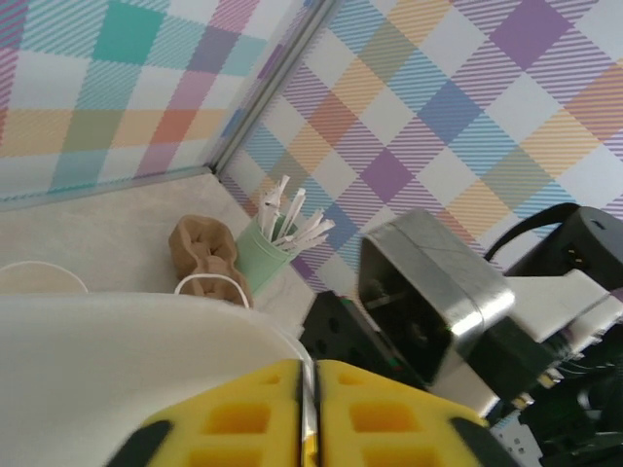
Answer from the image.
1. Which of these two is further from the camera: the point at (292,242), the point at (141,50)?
point at (292,242)
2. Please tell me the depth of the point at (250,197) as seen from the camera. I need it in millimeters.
1016
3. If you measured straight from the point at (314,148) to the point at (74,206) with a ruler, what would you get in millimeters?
507
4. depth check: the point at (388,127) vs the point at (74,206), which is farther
point at (388,127)
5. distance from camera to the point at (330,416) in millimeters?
63
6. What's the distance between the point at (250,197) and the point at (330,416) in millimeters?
974
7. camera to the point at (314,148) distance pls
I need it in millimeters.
892
